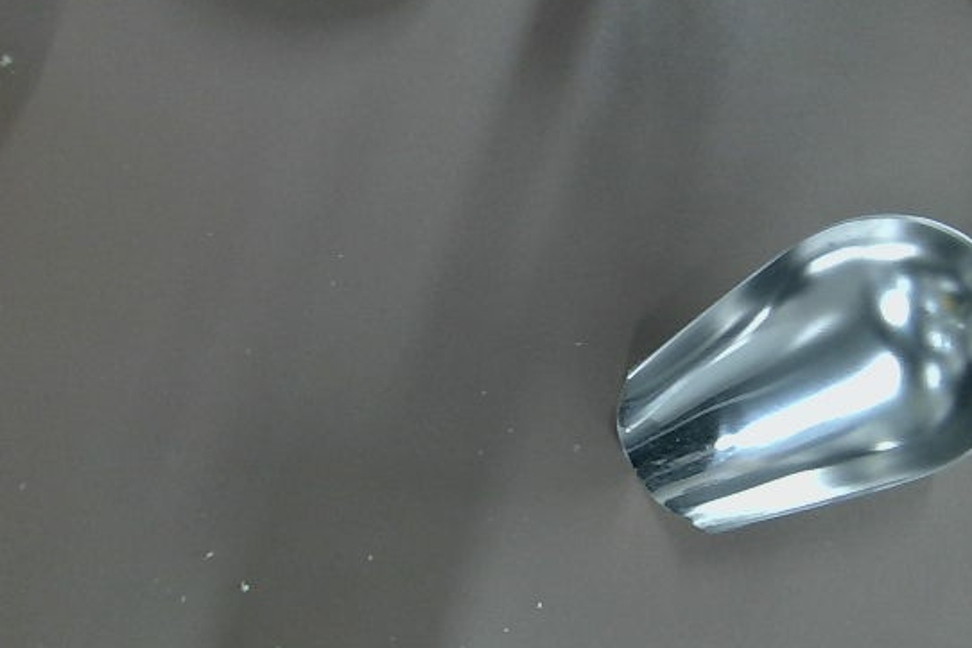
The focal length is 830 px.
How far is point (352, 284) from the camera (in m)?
0.345
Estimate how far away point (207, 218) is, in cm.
34.8
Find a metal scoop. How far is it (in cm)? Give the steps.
Location: (825, 376)
Edge pixels: (818, 232), (892, 488)
Size in pixels = sqrt((892 - 818)^2 + (488 - 232)^2) = 266 px
True size ≈ 10.0 cm
Depth = focal length * true size / size in pixels = 830 * 10.0 / 266 = 31.2 cm
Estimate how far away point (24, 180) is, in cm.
35.1
